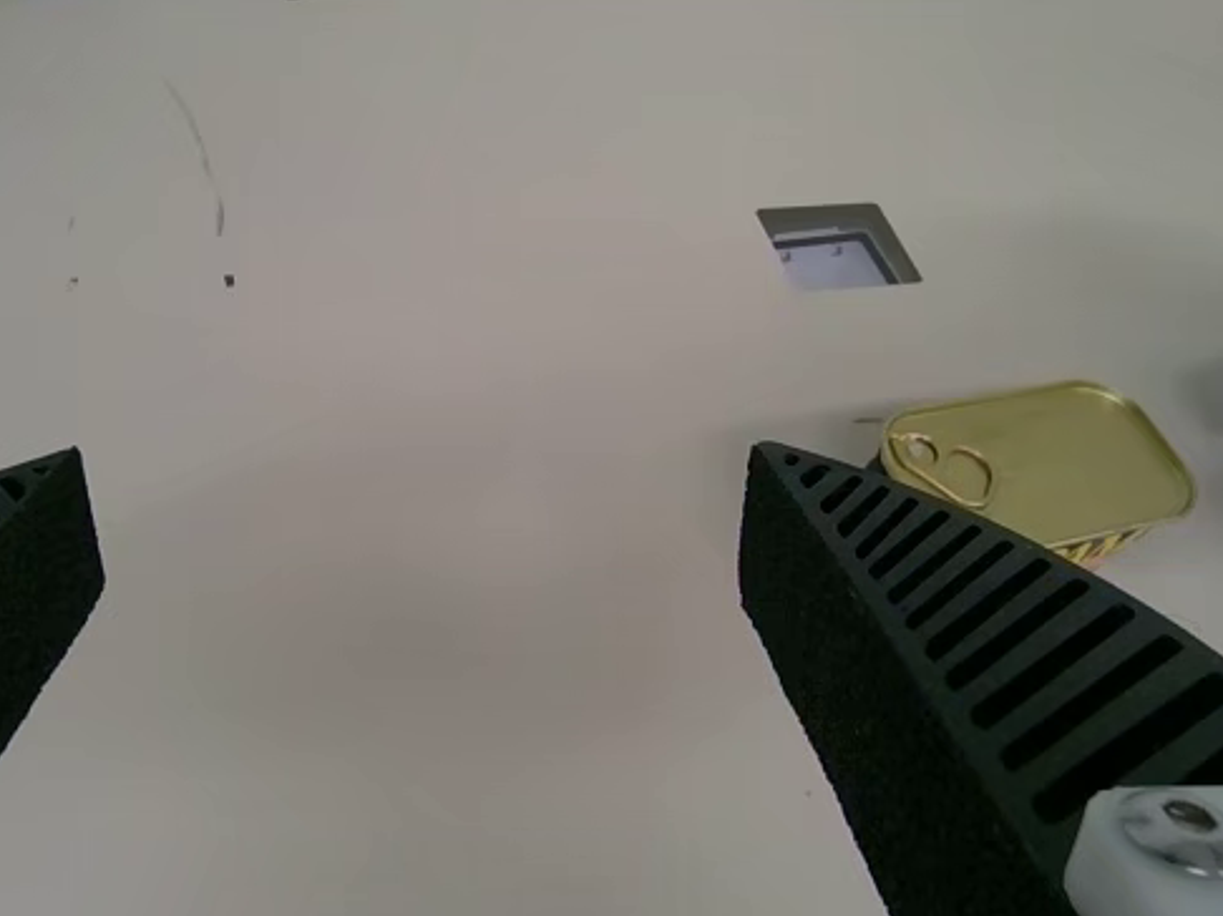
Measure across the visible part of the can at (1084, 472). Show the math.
Actual size: about 7.9 cm
Edge pixels: (938, 405), (1180, 517)
Size in the image = sqrt((1180 - 938)^2 + (517 - 405)^2) = 267 px
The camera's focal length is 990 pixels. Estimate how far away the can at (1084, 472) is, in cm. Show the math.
Distance = focal length * actual size / size in the image = 990 * 7.9 / 267 = 29.3 cm
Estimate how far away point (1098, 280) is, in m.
0.44
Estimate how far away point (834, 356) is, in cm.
39.5
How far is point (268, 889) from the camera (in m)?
0.26
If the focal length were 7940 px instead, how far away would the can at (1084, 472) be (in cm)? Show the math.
Distance = focal length * actual size / size in the image = 7940 * 7.9 / 267 = 234.9 cm
